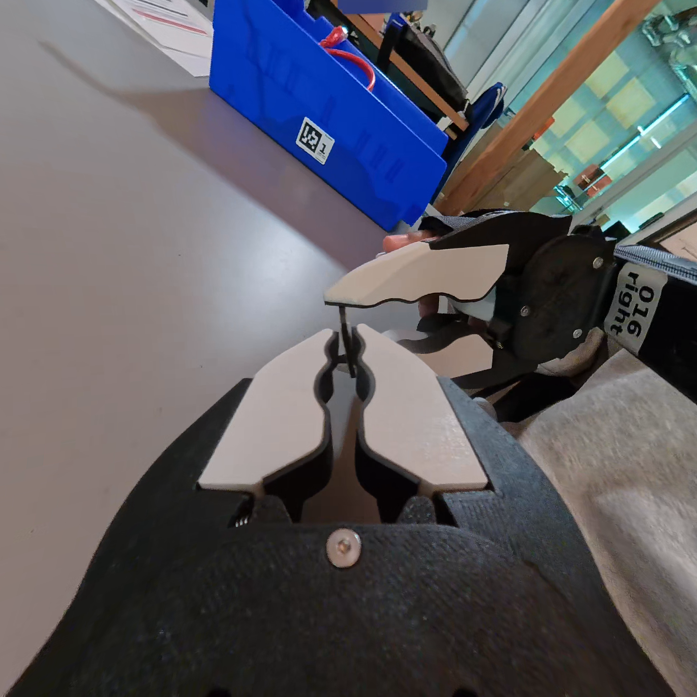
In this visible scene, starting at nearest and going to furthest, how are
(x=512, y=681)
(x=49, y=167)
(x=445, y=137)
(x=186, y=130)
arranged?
1. (x=512, y=681)
2. (x=49, y=167)
3. (x=186, y=130)
4. (x=445, y=137)

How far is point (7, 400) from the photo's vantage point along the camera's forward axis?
111 millimetres

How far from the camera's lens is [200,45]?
385mm

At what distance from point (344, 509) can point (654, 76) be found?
22.228 ft

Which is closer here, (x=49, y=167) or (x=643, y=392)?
(x=49, y=167)

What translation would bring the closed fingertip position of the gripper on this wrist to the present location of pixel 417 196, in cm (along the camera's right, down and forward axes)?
(8.3, -17.0, 20.1)

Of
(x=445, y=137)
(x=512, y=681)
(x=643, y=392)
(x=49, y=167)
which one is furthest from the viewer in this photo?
(x=445, y=137)

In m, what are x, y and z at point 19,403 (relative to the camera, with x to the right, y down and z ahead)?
(-0.127, 0.021, 0.113)

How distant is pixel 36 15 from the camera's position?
0.238m

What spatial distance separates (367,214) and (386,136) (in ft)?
0.287

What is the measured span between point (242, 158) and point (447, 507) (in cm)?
34.7

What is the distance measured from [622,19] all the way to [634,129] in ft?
11.795

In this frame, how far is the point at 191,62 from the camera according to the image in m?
0.345

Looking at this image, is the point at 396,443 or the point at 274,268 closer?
the point at 396,443

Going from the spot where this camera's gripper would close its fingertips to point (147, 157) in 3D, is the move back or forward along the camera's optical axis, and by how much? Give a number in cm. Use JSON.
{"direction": "forward", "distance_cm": 7.7}

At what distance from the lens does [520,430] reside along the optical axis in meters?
0.273

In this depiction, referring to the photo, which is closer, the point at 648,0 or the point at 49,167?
the point at 49,167

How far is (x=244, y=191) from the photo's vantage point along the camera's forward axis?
0.266 m

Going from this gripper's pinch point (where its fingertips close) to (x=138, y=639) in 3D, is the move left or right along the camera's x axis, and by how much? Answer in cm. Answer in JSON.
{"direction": "left", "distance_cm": 2.8}

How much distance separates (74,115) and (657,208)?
15.343ft

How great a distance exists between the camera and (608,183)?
4043 mm

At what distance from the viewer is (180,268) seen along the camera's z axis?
0.608ft

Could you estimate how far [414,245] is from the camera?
0.455 feet

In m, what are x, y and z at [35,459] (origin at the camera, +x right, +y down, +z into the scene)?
(-0.114, 0.041, 0.107)

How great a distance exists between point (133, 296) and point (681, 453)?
34.7cm

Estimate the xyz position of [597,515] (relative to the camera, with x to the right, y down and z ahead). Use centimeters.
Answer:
(16.7, 11.2, 19.6)

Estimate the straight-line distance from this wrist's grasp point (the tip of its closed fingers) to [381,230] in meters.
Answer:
0.284
